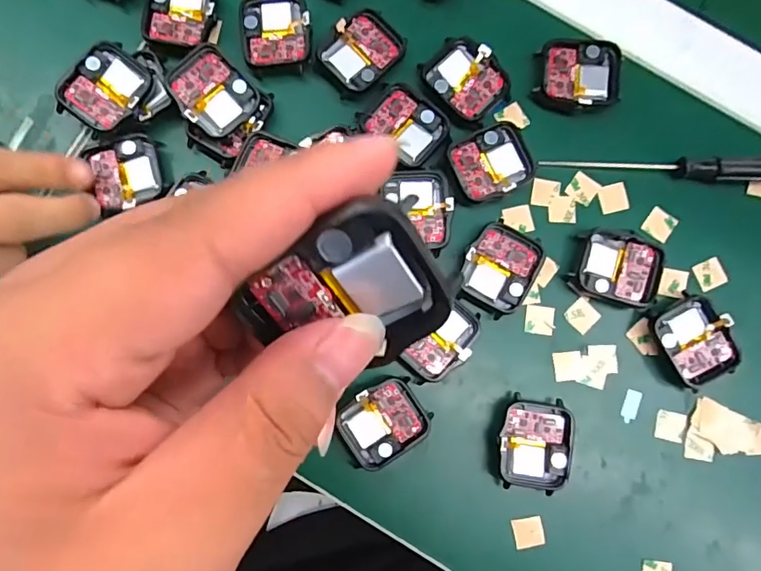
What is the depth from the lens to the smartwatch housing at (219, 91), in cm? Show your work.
Edge pixels: (180, 61), (242, 123)
Physical span across the line of sight: about 4.7 cm
Span in pixels = sqrt((242 - 180)^2 + (123 - 61)^2) = 88 px
Focal length: about 480 px
Distance from the camera = focal length * physical span / span in pixels = 480 * 4.7 / 88 = 25.6 cm
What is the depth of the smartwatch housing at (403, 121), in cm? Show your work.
Edge pixels: (377, 101), (436, 151)
Physical span across the line of sight: about 4.3 cm
Span in pixels = sqrt((436 - 377)^2 + (151 - 101)^2) = 77 px
Distance from the camera = focal length * physical span / span in pixels = 480 * 4.3 / 77 = 26.8 cm
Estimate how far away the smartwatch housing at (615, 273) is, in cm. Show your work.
Edge pixels: (576, 256), (661, 277)
Physical span across the line of sight: about 4.7 cm
Span in pixels = sqrt((661 - 576)^2 + (277 - 256)^2) = 88 px
Distance from the camera = focal length * physical span / span in pixels = 480 * 4.7 / 88 = 25.6 cm
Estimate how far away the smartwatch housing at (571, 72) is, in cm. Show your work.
Edge pixels: (531, 90), (619, 89)
Physical span across the line of sight: about 4.9 cm
Span in pixels = sqrt((619 - 531)^2 + (90 - 89)^2) = 88 px
Distance from the camera = focal length * physical span / span in pixels = 480 * 4.9 / 88 = 26.7 cm
